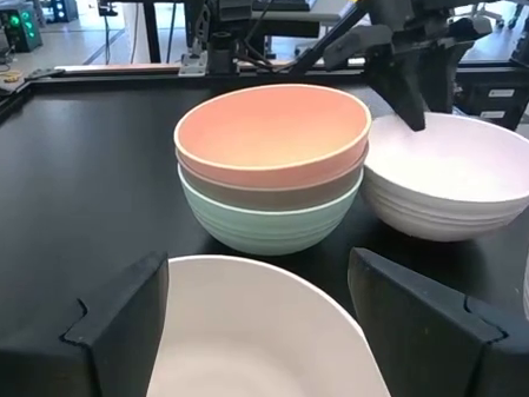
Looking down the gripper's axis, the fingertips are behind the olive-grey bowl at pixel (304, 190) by 15.3 cm.
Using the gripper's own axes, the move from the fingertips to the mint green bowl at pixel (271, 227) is 2.3 cm to the right, 5.8 cm down and 16.2 cm forward.
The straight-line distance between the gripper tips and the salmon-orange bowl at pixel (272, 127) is 29.1 cm.
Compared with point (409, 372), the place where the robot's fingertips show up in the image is higher.
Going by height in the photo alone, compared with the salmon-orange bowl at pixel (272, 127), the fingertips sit lower.
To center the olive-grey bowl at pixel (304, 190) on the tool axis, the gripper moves 4.3 cm to the right and 2.6 cm down.
